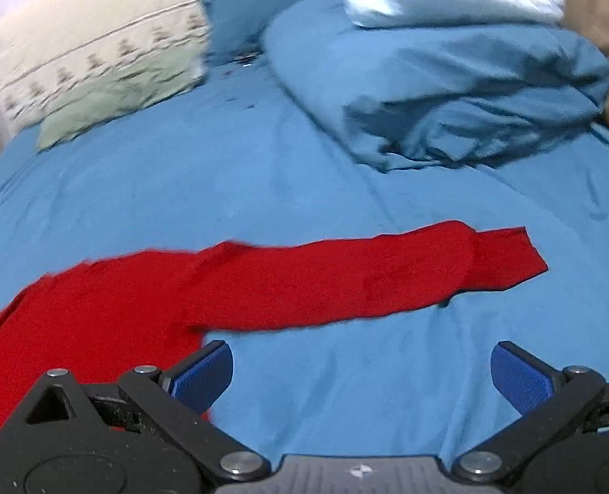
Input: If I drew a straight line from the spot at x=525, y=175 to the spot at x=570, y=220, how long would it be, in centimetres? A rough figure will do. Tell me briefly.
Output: The spot at x=525, y=175 and the spot at x=570, y=220 are 12 cm apart.
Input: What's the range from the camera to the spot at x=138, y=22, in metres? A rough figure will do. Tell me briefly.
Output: In this image, the depth of the spot at x=138, y=22 is roughly 1.34 m.
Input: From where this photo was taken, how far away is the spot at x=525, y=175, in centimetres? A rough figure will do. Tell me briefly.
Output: Measured from the camera, the spot at x=525, y=175 is 55 cm away.
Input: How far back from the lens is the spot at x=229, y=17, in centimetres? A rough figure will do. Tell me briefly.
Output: The camera sees the spot at x=229, y=17 at a depth of 127 cm.
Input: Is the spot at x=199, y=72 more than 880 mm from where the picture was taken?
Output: Yes
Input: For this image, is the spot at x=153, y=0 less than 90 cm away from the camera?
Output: No
